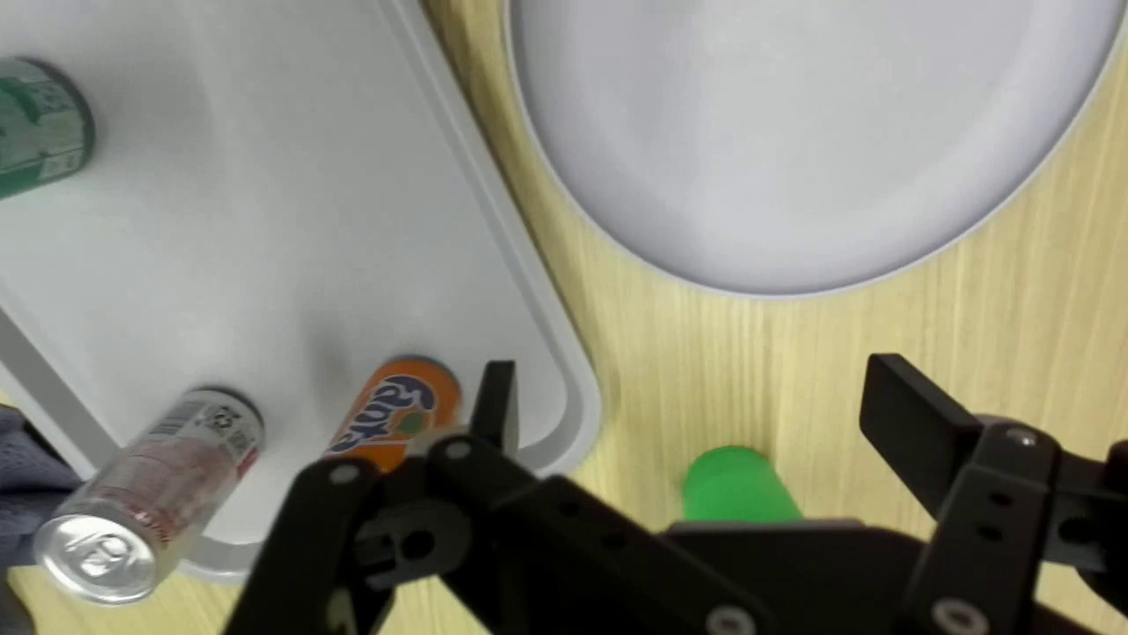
Looking through the camera, the orange can at [396, 414] is about 30.6 cm away.
The range from the camera to the silver can at [162, 495] is 29.7 cm.
Edge to edge, the silver can at [162, 495] spans 5.5 cm.
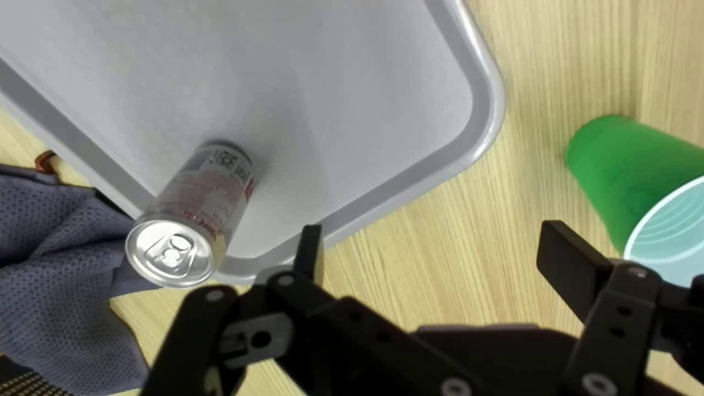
Looking through the camera, the cup is about 24.9 cm away.
The range from the camera to the can is 26.1 cm.
Edge to edge, the can spans 5.4 cm.
